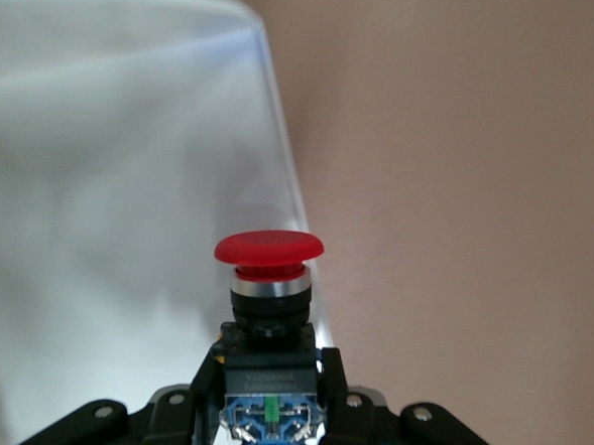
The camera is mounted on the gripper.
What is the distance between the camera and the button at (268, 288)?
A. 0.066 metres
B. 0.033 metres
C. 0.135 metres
C.
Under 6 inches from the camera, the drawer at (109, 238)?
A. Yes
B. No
B.
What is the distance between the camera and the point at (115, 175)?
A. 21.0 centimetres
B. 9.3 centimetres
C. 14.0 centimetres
A.
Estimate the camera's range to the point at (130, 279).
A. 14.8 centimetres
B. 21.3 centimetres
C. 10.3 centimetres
B.
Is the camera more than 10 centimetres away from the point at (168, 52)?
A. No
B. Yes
B.
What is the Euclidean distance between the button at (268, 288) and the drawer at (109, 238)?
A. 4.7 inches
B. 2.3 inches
A.
